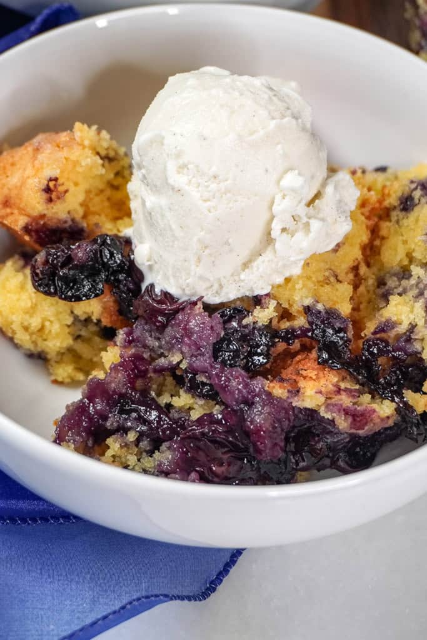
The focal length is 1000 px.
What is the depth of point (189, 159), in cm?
25.2
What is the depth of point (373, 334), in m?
0.26
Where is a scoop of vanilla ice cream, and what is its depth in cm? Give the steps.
Pixel: (231, 186)
Edge pixels: (229, 299), (235, 75)
Size in pixels = sqrt((235 - 229)^2 + (299 - 75)^2) = 224 px
Physical size: about 5.8 cm
Depth = focal length * physical size / size in pixels = 1000 * 5.8 / 224 = 25.9 cm
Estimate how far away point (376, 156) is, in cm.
31.3
